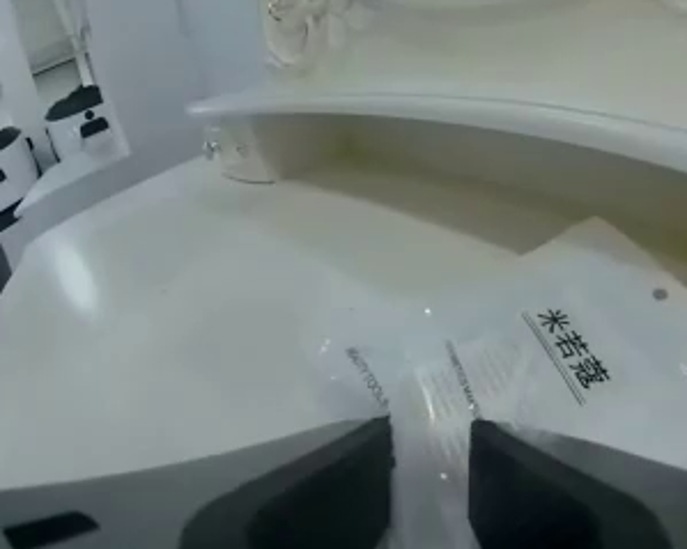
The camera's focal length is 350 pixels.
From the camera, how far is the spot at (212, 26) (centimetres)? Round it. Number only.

72

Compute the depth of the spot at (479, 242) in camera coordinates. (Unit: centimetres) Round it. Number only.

20

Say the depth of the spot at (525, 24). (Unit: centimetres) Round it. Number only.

17

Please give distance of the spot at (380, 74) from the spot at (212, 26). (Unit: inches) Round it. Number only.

27

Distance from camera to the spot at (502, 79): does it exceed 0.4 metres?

no

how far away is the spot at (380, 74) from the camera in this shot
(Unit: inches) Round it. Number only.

12

